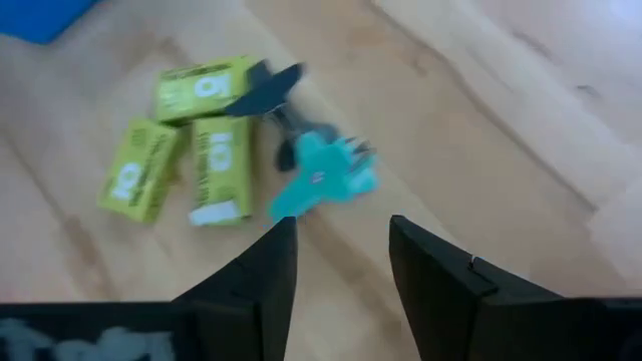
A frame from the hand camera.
(1) alignment move for the teal stapler remover @ [321, 177]? Answer in a sentence.
Solution: Depth aside, aligning with the teal stapler remover @ [321, 177] needs a move of 10 mm to the left and 10 mm up.
(2) Would the teal stapler remover @ [321, 177] remain out ahead of the end effector after it moves 40 mm forward?
Solution: No.
